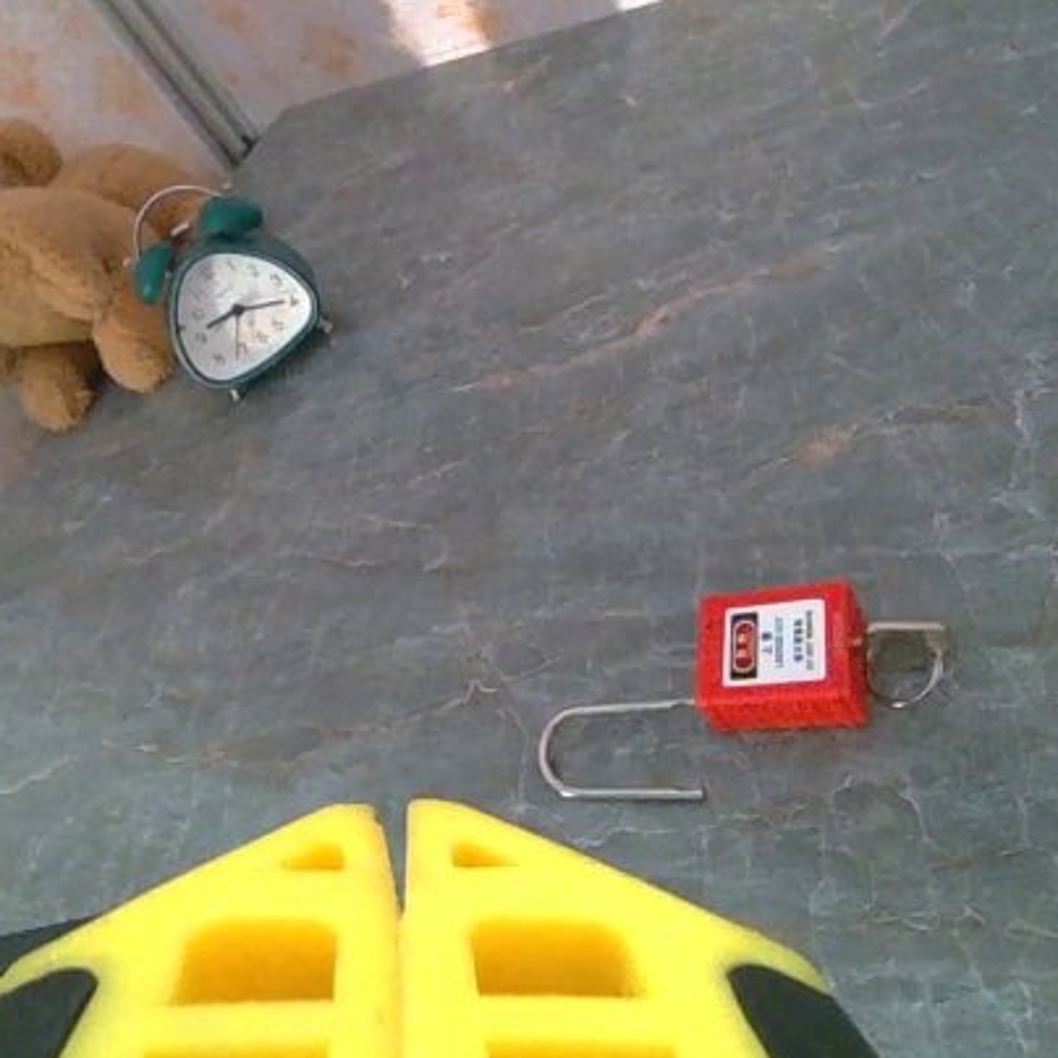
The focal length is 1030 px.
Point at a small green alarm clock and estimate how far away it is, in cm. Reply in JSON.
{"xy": [242, 294], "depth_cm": 56.7}
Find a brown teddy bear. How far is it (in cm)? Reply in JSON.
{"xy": [37, 302], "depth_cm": 63.3}
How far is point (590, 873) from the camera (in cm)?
7.6
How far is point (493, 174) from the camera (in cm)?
60.6
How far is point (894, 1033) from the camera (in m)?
0.245
